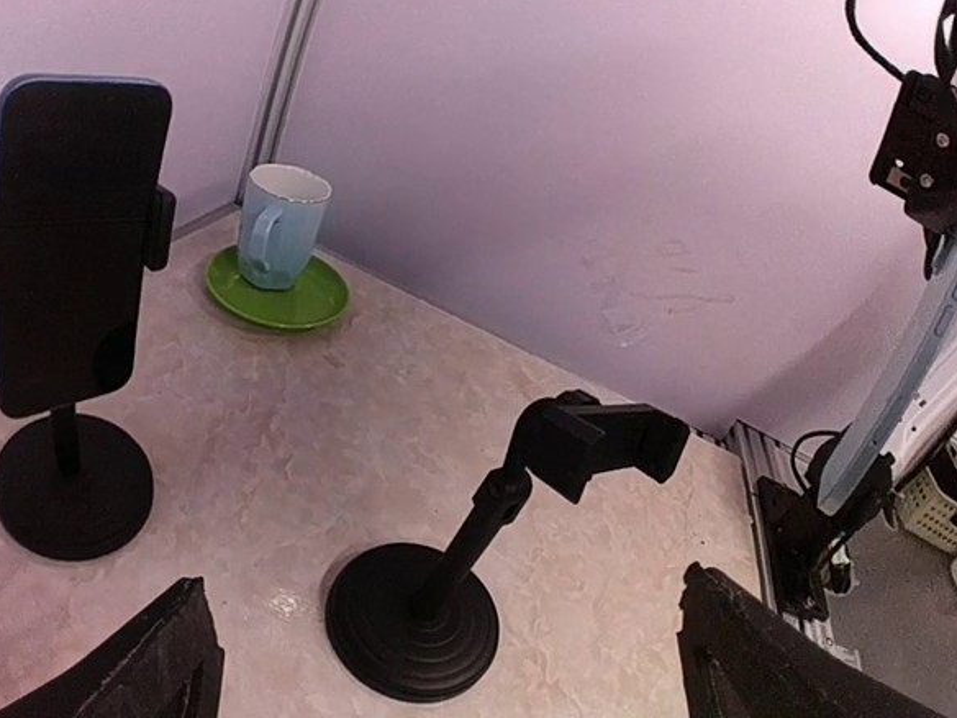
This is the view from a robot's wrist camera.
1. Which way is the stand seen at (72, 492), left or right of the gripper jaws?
Left.
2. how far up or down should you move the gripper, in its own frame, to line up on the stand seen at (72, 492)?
5 inches down.
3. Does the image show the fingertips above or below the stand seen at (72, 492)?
Below.
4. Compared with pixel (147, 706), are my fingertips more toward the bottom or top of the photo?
Top.
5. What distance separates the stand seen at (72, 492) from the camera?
Approximately 12 inches.
